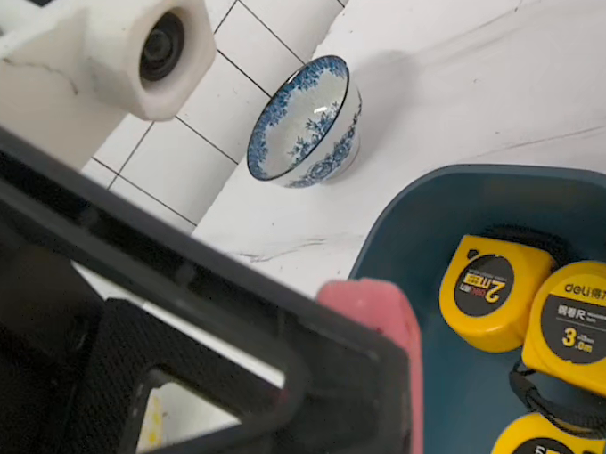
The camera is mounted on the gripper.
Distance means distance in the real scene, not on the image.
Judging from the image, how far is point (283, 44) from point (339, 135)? I'd say 0.258 meters.
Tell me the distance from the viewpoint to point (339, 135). About 0.470 meters.
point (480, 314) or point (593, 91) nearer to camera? Point (480, 314) is in front.
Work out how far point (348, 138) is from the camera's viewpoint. About 0.479 meters.
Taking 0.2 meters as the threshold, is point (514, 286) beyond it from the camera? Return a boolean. true
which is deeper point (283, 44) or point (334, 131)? I'd go with point (283, 44).
